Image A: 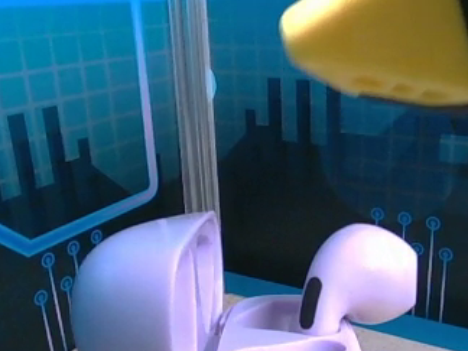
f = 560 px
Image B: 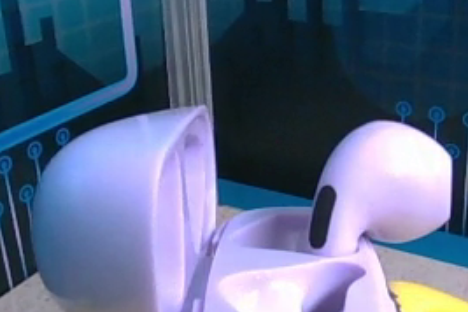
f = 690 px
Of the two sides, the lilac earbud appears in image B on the right.
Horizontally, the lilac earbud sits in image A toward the right.
